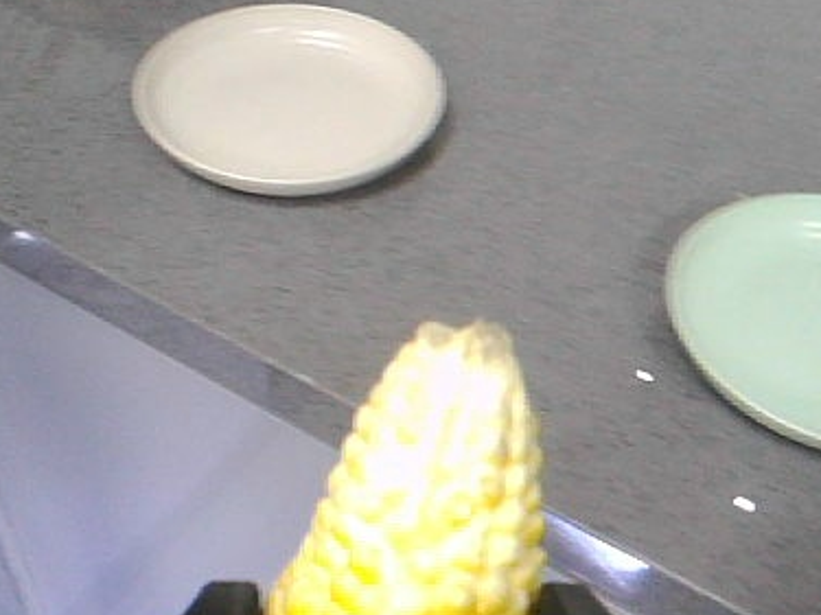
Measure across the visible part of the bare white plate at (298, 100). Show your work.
Physical size ≈ 20.1 cm
Edges: (132, 100), (443, 100)
Apparent size = 443 − 132 = 311 px
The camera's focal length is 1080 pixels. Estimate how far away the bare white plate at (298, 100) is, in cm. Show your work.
Depth = focal length × physical size / apparent size = 1080 × 20.1 / 311 = 69.8 cm
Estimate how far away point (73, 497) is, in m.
0.910
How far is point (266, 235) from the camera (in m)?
0.657
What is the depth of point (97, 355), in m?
0.707
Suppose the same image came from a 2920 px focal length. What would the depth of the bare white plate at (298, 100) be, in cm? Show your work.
Depth = focal length × physical size / apparent size = 2920 × 20.1 / 311 = 188.7 cm
